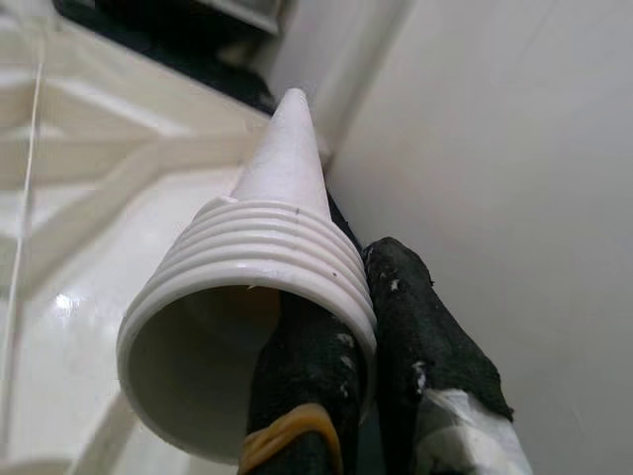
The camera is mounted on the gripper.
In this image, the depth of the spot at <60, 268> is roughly 19 centimetres.
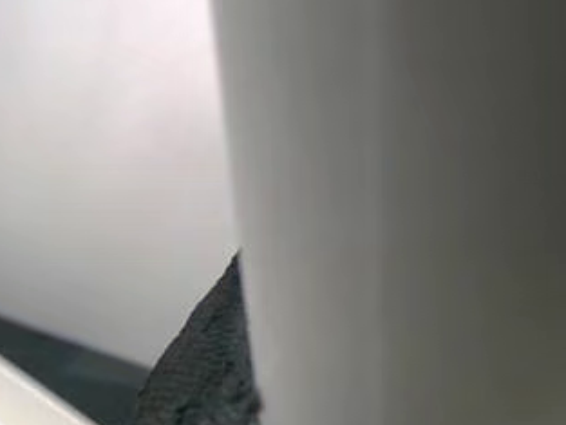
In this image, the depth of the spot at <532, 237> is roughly 5 centimetres.
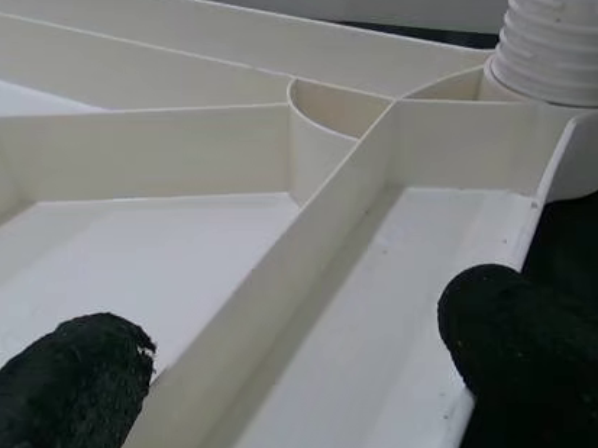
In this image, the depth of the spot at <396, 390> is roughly 14 centimetres.
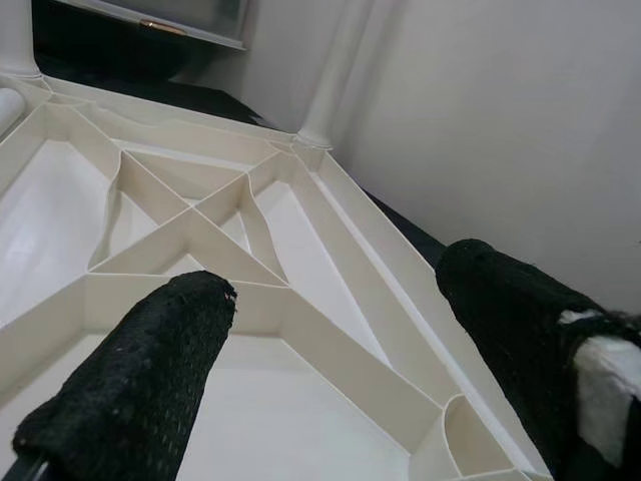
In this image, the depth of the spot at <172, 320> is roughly 7 centimetres.
